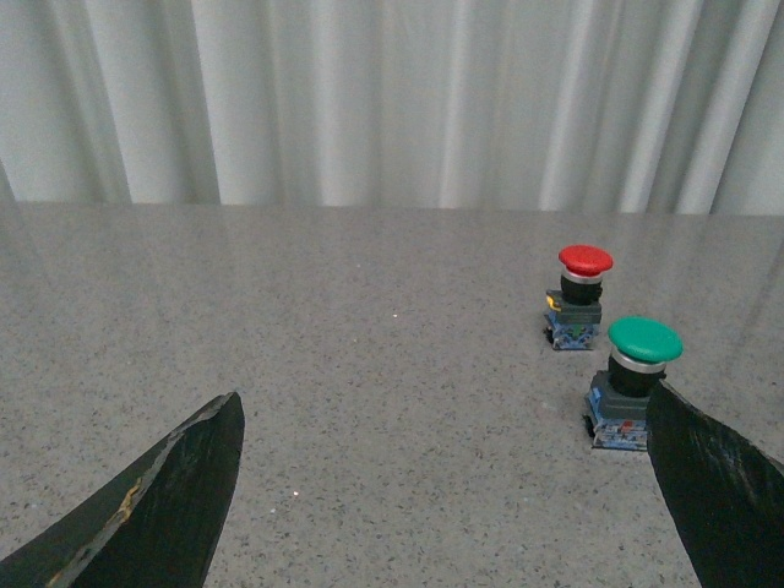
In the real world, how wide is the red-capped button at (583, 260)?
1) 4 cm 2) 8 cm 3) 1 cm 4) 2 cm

1) 4 cm

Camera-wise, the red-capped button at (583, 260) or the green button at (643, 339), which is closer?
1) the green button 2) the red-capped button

1) the green button

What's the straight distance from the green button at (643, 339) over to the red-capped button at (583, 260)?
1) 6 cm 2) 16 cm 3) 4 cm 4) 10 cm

4) 10 cm

